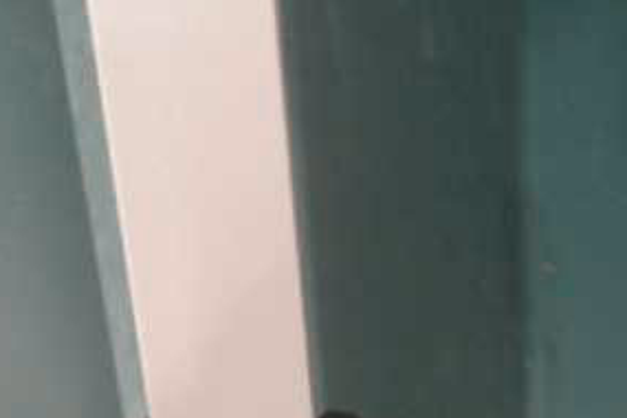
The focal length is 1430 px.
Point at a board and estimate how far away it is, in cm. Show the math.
Position in the image: (194, 128)
Endpoints: (141, 360), (307, 344)
Apparent size = sqrt((307 - 141)^2 + (360 - 344)^2) = 167 px
True size ≈ 1.4 cm
Depth = focal length * true size / apparent size = 1430 * 1.4 / 167 = 12.0 cm
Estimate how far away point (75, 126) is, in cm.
20.6
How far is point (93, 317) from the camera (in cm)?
22.0
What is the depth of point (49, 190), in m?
0.21
